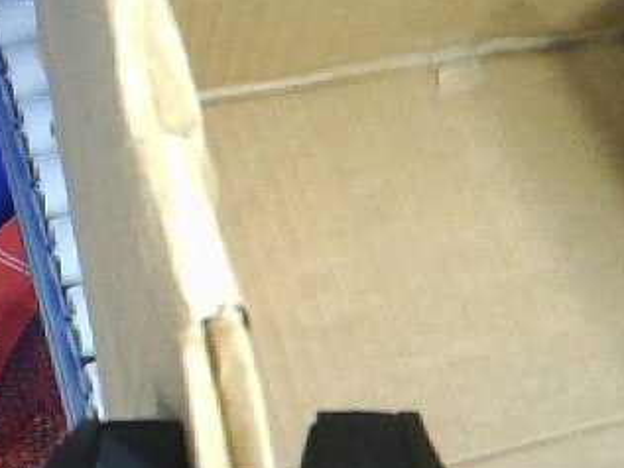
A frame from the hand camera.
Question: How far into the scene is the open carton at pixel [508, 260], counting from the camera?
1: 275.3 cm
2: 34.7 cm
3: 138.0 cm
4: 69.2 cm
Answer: 2: 34.7 cm

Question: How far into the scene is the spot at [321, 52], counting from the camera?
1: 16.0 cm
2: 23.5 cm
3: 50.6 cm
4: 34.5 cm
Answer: 4: 34.5 cm

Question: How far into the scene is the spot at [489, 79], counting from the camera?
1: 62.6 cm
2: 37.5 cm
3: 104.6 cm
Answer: 2: 37.5 cm

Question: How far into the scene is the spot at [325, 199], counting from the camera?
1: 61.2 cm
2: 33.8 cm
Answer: 2: 33.8 cm

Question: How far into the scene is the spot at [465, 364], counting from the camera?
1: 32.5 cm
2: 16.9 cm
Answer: 1: 32.5 cm

